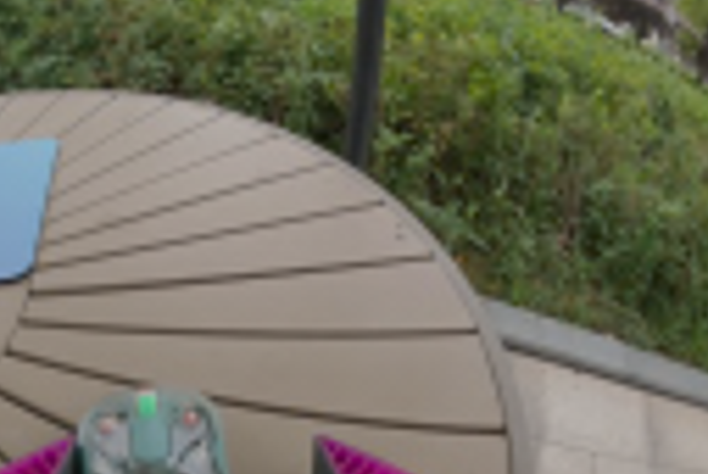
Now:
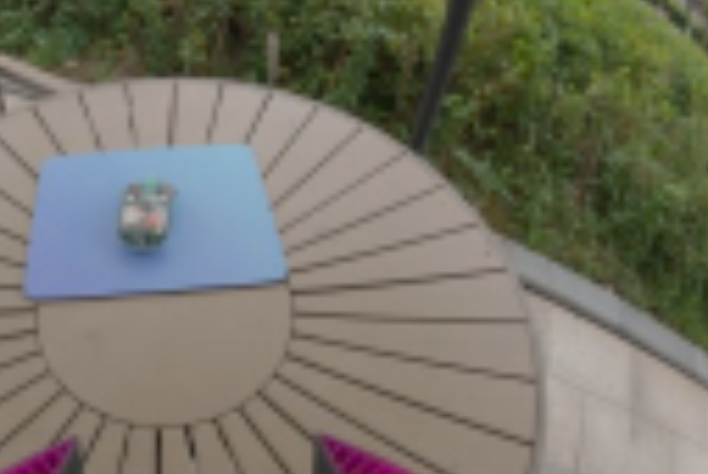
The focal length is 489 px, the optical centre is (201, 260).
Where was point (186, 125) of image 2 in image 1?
[1, 126]
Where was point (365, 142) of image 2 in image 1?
[219, 128]
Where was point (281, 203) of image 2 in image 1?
[67, 192]
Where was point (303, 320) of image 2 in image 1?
[30, 333]
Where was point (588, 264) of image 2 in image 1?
[583, 313]
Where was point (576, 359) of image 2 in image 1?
[581, 423]
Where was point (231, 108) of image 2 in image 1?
[62, 109]
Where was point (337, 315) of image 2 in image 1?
[94, 327]
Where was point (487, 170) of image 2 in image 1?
[452, 217]
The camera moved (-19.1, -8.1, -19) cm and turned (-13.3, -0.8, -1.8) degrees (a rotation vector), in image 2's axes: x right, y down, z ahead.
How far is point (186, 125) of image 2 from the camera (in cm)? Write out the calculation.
Match in image 1: (1, 126)
Lens distortion: too large to triangulate
Estimated depth: about 64.3 cm
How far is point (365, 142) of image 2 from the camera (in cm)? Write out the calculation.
Match in image 1: (219, 128)
Lens distortion: too large to triangulate
Estimated depth: about 63.7 cm
